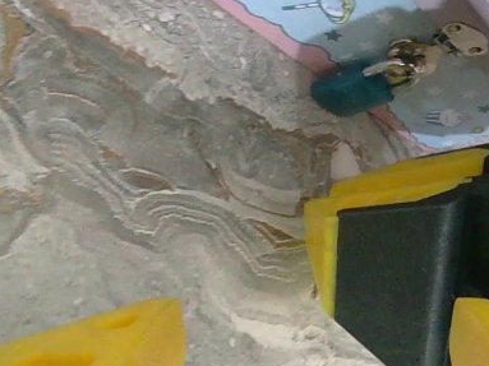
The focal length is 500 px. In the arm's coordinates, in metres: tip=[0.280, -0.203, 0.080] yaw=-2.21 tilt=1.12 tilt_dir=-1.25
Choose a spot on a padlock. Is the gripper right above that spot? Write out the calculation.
Padlock: pixel (349, 88)
Where the gripper would land: (126, 326)
Gap right in the image: about 0.070 m
Gap up in the image: about 0.090 m
Image right, in the arm's axes = (cos(yaw), sin(yaw)) = (cos(-2.21), sin(-2.21)) = (-0.597, -0.803)
Image up, in the arm's axes = (-sin(yaw), cos(yaw)) = (0.803, -0.597)
Move = gap right * image right + gap up * image up = 0.070 * (-0.597, -0.803) + 0.090 * (0.803, -0.597) = (0.030, -0.110) m
Goal = tip + move = (0.280, -0.203) + (0.030, -0.110) = (0.310, -0.313) m
Length of the move = sqrt(0.030^2 + (-0.110)^2) = 0.114 m
Lined up (within 0.02 m)? 0.114 >= 0.02, so no
